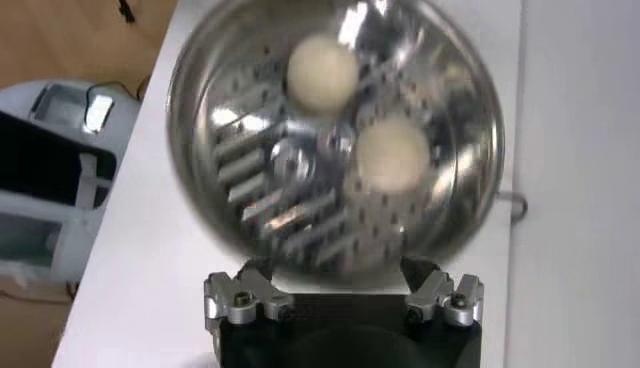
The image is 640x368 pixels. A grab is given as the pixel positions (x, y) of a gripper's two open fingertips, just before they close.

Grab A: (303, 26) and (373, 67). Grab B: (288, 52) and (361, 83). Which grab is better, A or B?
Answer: B

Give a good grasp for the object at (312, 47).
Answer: [[281, 65], [361, 93]]

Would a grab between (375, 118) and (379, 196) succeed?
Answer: Yes

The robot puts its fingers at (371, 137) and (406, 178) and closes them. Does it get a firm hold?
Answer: No

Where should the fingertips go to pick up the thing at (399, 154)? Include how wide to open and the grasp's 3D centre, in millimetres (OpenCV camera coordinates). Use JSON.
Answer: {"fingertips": [[362, 124], [415, 192]], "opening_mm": 90, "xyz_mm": [68, -31, 349]}

